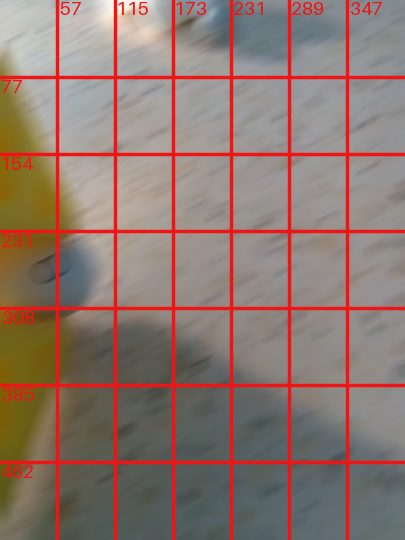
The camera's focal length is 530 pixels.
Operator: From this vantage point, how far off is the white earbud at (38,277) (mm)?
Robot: 87 millimetres.
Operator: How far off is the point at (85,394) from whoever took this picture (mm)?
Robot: 91 millimetres.
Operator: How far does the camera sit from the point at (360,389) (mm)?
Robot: 78 millimetres.
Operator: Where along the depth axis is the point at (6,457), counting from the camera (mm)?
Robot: 69 millimetres.
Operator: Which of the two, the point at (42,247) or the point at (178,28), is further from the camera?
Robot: The point at (178,28).
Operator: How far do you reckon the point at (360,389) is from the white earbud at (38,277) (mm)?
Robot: 54 millimetres.
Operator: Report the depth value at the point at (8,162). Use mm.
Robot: 72 millimetres.
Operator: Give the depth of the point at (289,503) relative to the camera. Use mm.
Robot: 71 millimetres.
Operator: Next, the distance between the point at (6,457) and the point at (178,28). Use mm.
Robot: 134 millimetres.
